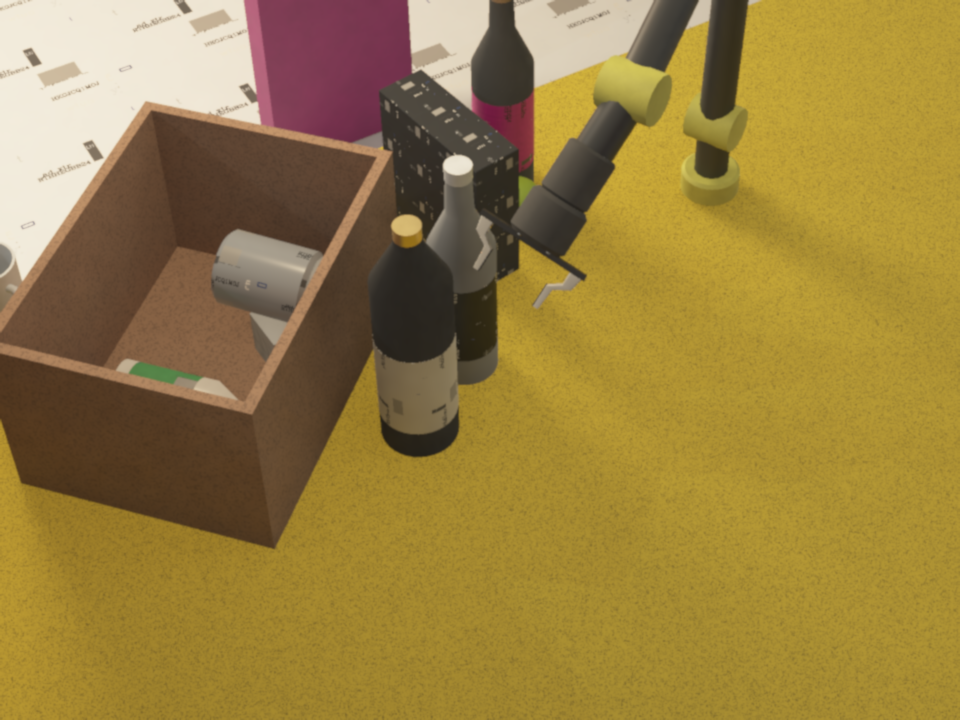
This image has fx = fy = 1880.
Input: How far away from the viewer does the jar at (262, 274) sit?
Options: 0.59 m | 3.88 m | 1.10 m | 2.07 m
Output: 2.07 m
Input: How much distance separates the camera from the bottle at (414, 344)?
Options: 1.93 m | 4.17 m
Output: 1.93 m
Input: Find the depth of the point at (148, 194).
Options: 1.11 m | 4.28 m | 8.41 m | 2.18 m
Output: 2.18 m
Input: what depth is the box at (439, 135) at
Options: 4.01 m | 2.14 m | 1.14 m | 7.50 m
Output: 2.14 m
